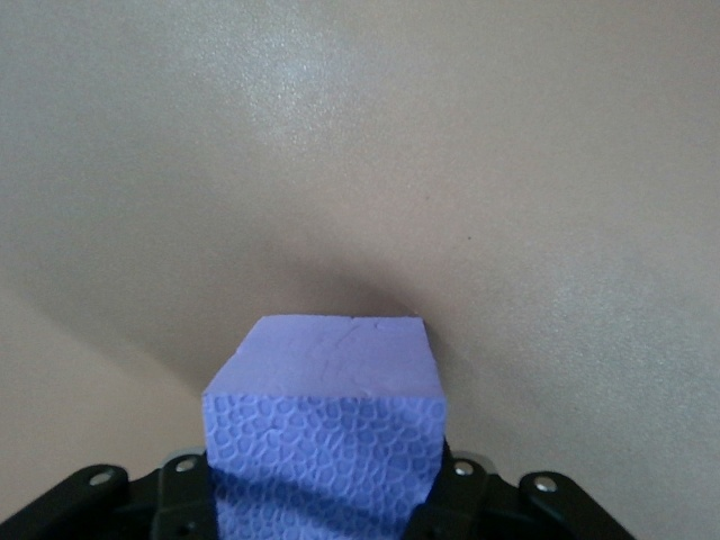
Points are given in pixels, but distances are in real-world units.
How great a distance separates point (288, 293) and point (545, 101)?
0.11 metres

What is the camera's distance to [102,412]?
183 mm

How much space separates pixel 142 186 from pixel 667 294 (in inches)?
7.61

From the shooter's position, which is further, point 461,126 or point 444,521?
point 461,126

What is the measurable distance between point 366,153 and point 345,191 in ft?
0.05

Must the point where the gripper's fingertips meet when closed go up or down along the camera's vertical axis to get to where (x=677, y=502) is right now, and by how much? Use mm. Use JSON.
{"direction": "down", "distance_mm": 25}

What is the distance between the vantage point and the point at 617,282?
15.2cm

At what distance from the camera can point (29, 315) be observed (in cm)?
17.7

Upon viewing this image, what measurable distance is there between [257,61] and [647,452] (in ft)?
0.66

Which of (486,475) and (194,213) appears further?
(194,213)

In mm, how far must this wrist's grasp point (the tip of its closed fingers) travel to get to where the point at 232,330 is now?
58

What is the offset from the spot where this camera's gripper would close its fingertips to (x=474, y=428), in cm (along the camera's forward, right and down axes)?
(0.4, 5.3, -0.3)

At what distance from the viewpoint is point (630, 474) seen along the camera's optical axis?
0.544 ft

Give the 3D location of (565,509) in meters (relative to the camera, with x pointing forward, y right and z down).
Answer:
(0.097, 0.045, 0.053)

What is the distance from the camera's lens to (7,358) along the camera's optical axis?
0.596ft

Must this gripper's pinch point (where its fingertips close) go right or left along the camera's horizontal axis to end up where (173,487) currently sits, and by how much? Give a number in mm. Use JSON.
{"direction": "left", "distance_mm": 34}

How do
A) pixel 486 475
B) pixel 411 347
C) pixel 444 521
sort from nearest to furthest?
pixel 444 521 → pixel 486 475 → pixel 411 347

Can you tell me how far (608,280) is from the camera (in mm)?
152

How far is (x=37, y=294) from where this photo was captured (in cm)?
17.4

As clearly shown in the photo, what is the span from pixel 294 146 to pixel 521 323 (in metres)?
0.10

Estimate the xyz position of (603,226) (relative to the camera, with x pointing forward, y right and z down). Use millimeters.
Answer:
(149, 82, -17)

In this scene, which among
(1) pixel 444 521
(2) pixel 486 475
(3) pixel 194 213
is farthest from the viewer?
(3) pixel 194 213

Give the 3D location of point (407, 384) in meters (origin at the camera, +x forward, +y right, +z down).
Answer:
(0.114, 0.012, 0.029)

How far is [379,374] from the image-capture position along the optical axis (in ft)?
0.40

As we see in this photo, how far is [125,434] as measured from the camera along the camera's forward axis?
18.4cm

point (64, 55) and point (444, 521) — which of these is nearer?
point (444, 521)

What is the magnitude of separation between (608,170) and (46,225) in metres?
0.21
